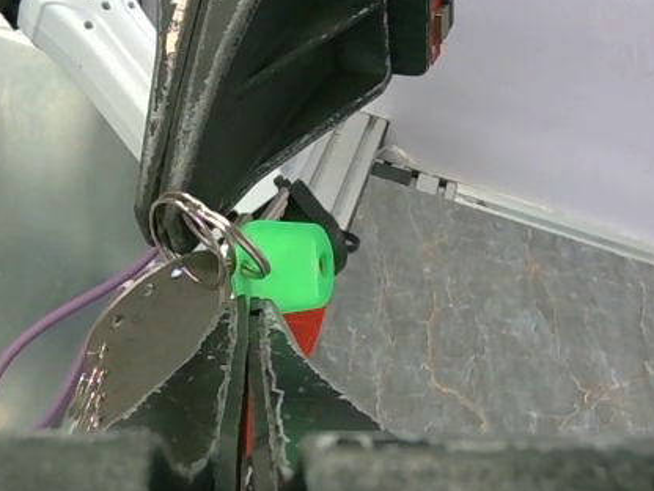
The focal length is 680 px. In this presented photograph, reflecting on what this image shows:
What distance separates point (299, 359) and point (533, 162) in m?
0.649

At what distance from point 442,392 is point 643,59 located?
337 mm

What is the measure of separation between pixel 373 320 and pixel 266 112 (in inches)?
16.24

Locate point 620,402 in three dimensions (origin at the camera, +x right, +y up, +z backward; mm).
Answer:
(226, -122, -556)

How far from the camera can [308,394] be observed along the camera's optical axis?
0.302 ft

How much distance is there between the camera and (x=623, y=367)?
22.73 inches

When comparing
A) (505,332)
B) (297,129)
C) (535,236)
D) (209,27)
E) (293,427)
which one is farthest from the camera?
(535,236)

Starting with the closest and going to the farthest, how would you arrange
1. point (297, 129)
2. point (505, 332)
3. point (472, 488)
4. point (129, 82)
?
1. point (472, 488)
2. point (297, 129)
3. point (129, 82)
4. point (505, 332)

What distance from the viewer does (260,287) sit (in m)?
0.147

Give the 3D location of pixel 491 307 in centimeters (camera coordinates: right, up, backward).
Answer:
(13.7, -5.2, -59.3)

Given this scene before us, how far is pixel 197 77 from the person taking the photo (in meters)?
0.142

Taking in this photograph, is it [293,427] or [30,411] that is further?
[30,411]

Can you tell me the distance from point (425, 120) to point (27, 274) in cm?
41.6

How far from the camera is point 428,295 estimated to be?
591mm

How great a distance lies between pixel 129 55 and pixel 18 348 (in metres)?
0.233

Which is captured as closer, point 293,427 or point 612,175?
point 293,427

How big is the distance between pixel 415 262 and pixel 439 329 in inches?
2.77

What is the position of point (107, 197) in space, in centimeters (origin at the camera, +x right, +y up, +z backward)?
(-19.6, 4.3, -58.9)

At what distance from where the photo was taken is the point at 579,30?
1.985 feet

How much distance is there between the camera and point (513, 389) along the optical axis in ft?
1.785

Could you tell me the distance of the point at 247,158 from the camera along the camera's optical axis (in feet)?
0.531

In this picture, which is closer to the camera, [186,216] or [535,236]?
[186,216]

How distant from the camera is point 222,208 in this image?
15.8 cm
